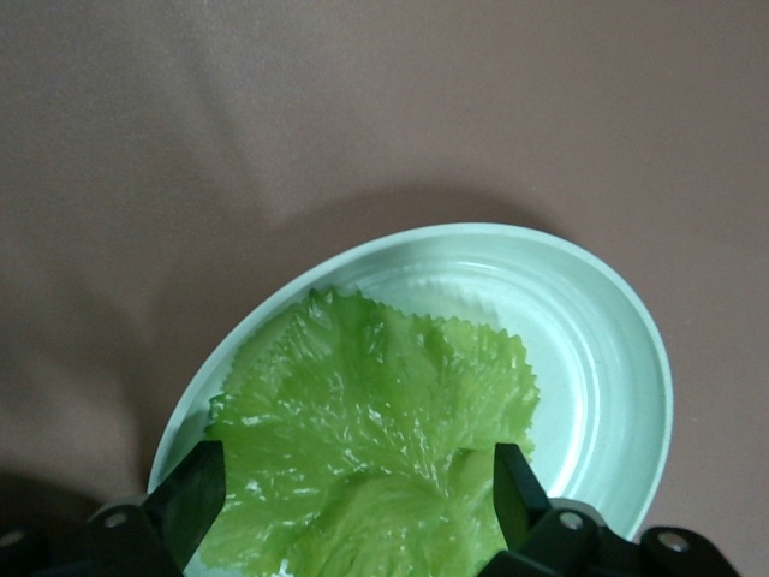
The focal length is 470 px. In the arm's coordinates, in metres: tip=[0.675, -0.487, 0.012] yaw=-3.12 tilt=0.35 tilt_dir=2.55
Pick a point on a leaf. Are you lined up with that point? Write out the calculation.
Leaf: at (362, 457)
Where the gripper would land: (359, 469)
Gap right in the picture: about 0.000 m
Gap up in the picture: about 0.009 m
Picture right, in the arm's axes = (cos(yaw), sin(yaw)) = (cos(-3.12), sin(-3.12)) = (-1.000, -0.022)
Picture up, in the arm's axes = (-sin(yaw), cos(yaw)) = (0.022, -1.000)
Move = gap right * picture right + gap up * picture up = 0.000 * (-1.000, -0.022) + 0.009 * (0.022, -1.000) = (0.000, -0.009) m
Goal = tip + move = (0.675, -0.487) + (0.000, -0.009) = (0.675, -0.496) m
Length of the move = sqrt(0.000^2 + (-0.009)^2) = 0.009 m
Lined up (within 0.02 m)? 0.009 < 0.02, so yes
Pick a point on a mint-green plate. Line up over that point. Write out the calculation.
Mint-green plate: at (601, 349)
Where the gripper would land: (359, 469)
Gap right in the picture: about 0.101 m
Gap up in the picture: about 0.032 m
Picture right, in the arm's axes = (cos(yaw), sin(yaw)) = (cos(-3.12), sin(-3.12)) = (-1.000, -0.022)
Picture up, in the arm's axes = (-sin(yaw), cos(yaw)) = (0.022, -1.000)
Move = gap right * picture right + gap up * picture up = 0.101 * (-1.000, -0.022) + 0.032 * (0.022, -1.000) = (-0.100, -0.034) m
Goal = tip + move = (0.675, -0.487) + (-0.100, -0.034) = (0.575, -0.521) m
Length of the move = sqrt((-0.100)^2 + (-0.034)^2) = 0.106 m
Already lined up (within 0.02 m)? 0.106 >= 0.02, so no
